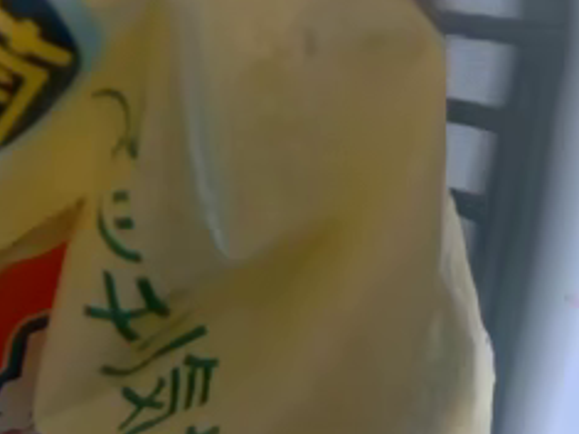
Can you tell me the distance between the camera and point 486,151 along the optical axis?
322 mm

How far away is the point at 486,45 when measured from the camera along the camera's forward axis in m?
0.327

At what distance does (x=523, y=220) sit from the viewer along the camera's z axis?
0.309 metres

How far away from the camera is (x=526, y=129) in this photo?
0.314 meters

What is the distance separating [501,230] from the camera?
0.313 metres
